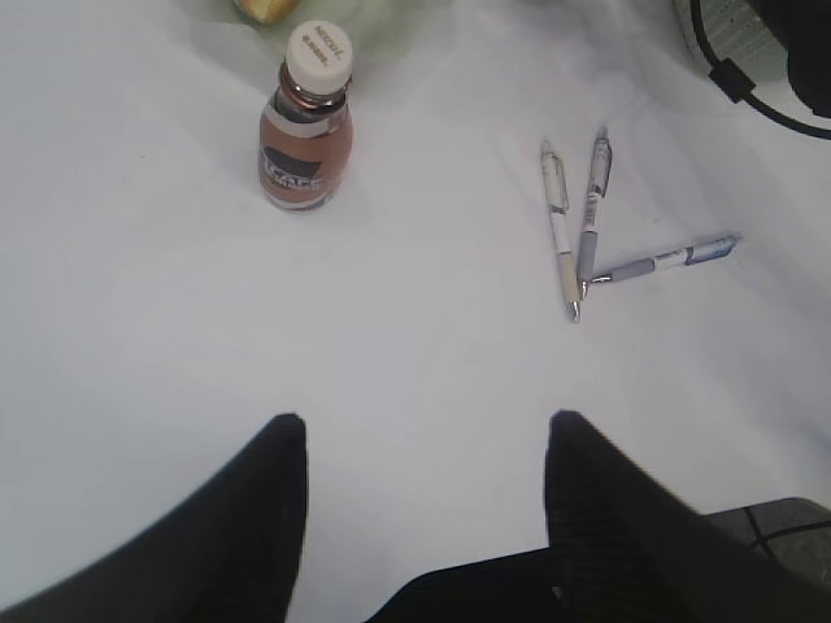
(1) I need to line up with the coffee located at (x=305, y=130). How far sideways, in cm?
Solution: left by 6.5 cm
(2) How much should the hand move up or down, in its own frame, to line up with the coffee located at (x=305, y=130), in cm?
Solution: up by 2.9 cm
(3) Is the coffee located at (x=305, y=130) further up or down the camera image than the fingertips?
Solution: up
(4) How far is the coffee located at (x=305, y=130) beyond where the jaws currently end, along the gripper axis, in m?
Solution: about 0.260 m
